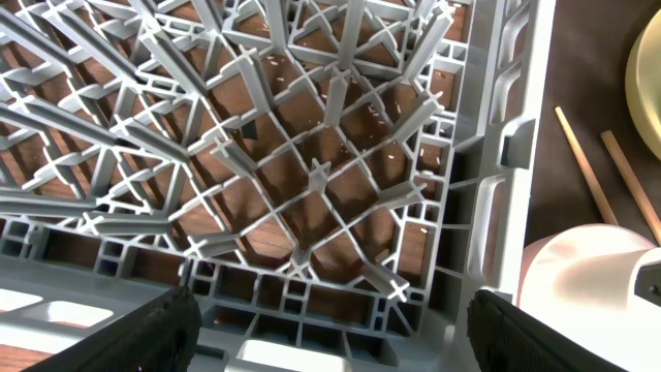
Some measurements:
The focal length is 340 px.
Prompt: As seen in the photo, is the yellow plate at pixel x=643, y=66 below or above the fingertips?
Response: above

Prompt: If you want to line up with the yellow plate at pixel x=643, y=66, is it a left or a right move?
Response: right

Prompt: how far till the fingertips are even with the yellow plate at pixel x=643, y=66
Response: 8.6 in

